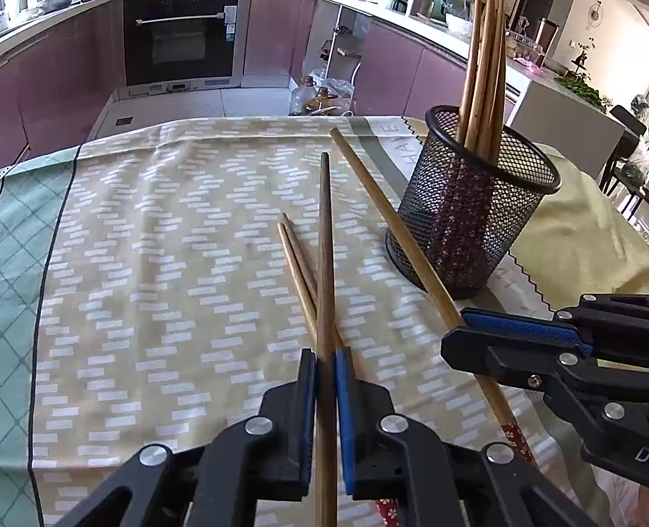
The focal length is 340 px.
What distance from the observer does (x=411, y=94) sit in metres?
0.992

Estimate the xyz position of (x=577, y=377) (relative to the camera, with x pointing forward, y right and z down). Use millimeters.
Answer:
(81, 79, 35)

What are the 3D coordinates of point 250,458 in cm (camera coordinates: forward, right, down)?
(6.8, -1.7, 4.4)

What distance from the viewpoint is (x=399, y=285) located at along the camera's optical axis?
21.2cm

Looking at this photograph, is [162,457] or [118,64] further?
[118,64]

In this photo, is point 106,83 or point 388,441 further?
point 106,83

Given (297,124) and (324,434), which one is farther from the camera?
(297,124)

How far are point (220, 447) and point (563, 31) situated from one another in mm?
5041

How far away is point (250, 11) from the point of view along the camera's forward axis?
69.11 inches

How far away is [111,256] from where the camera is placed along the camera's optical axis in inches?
7.36

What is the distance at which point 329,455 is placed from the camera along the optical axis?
10.5 centimetres

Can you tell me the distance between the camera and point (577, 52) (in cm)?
298.4

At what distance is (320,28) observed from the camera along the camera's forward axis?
64.32 inches

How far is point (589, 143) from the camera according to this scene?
75.8cm

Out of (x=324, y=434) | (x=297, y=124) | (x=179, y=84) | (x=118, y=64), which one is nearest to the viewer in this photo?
(x=324, y=434)

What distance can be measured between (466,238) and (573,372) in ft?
0.364

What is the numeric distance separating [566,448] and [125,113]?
7.815ft

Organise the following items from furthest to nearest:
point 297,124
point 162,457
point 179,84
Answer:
1. point 179,84
2. point 297,124
3. point 162,457

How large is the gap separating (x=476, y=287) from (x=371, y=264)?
7.4 cm

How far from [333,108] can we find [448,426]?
149.6 cm

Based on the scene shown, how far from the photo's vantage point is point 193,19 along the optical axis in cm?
166.8

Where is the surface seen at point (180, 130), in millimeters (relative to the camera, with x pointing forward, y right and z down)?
(279, -131, -122)

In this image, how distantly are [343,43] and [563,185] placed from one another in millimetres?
1490
